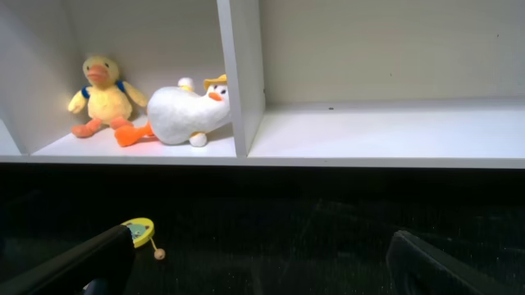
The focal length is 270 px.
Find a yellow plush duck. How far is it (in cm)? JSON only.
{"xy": [104, 97], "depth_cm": 41.6}
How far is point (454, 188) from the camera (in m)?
0.37
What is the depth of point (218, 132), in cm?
37.7
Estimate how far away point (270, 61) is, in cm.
44.0
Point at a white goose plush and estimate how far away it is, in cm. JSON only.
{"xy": [186, 115], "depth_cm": 33.3}
